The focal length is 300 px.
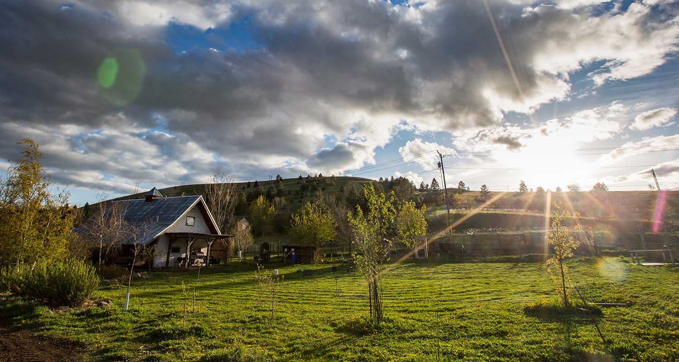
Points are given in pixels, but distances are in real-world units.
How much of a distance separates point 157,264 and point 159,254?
0.81m

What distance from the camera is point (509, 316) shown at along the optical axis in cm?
868

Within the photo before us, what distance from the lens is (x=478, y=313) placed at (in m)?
9.23

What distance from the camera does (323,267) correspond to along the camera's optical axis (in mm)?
27266

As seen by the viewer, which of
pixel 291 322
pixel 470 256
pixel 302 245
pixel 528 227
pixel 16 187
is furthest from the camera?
pixel 528 227

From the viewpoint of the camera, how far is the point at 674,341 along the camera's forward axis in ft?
20.6

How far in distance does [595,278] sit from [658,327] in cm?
872

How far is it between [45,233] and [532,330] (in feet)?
62.2

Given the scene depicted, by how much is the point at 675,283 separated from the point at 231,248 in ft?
115

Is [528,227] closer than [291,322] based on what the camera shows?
No

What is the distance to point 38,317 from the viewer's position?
947cm

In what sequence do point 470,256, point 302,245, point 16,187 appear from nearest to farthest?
1. point 16,187
2. point 470,256
3. point 302,245

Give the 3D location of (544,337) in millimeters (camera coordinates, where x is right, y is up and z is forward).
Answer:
(4800, -3667, 6926)

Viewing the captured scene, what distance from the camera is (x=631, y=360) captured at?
557 cm

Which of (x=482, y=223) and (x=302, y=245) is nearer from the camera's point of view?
(x=302, y=245)

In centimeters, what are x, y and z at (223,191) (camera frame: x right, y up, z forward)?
(-1696, -149, 4328)

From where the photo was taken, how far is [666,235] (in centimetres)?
2686

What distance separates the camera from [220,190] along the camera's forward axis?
4203cm

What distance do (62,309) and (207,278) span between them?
1155 cm

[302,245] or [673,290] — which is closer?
[673,290]

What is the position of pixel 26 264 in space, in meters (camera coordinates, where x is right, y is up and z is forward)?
(-13.90, -3.71, 13.16)

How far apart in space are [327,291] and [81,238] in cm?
2050

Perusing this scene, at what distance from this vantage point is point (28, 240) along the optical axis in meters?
12.7
